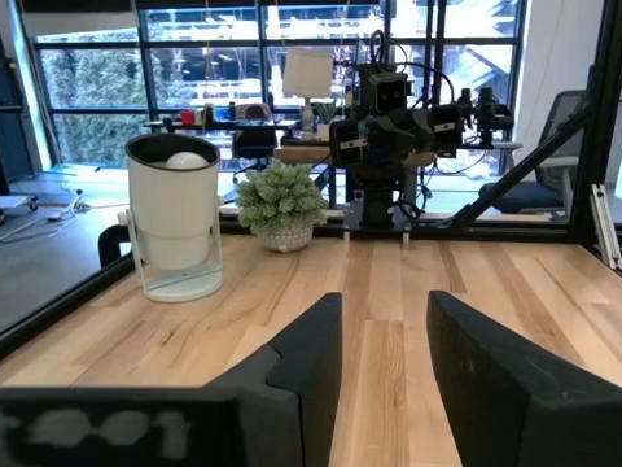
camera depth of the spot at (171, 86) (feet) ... 14.3
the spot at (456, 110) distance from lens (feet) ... 1.9
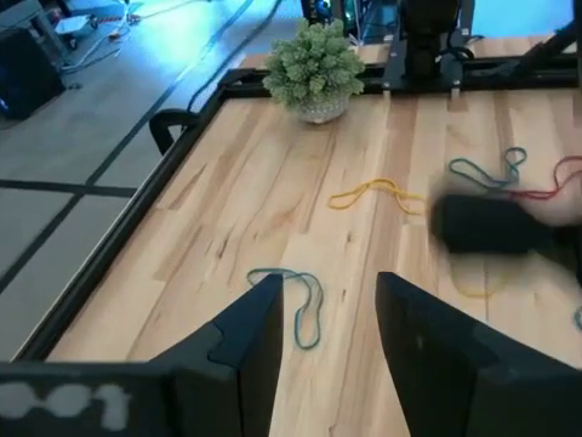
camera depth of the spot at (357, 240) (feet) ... 1.5
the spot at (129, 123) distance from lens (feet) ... 8.9
